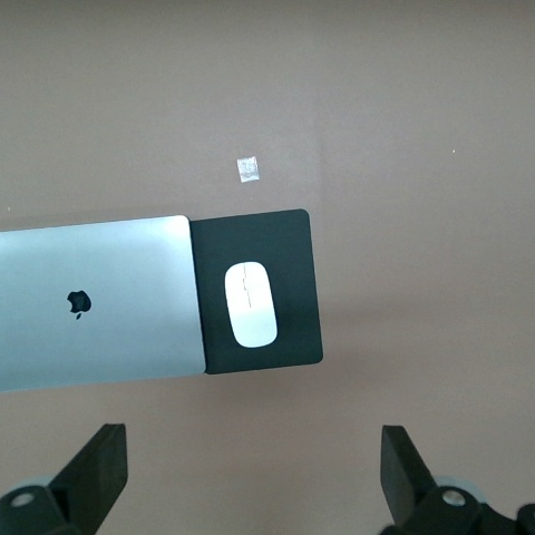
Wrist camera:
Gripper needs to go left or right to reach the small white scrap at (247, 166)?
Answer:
It's left for the small white scrap at (247, 166).
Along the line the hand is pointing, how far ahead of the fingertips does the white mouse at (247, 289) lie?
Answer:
Still 399 mm.
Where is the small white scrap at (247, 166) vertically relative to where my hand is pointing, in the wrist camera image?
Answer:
Should be 162 mm up.
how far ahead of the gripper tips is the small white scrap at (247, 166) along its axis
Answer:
Approx. 400 mm.
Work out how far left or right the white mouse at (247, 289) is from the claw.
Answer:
Best guess: 35 mm to the left.
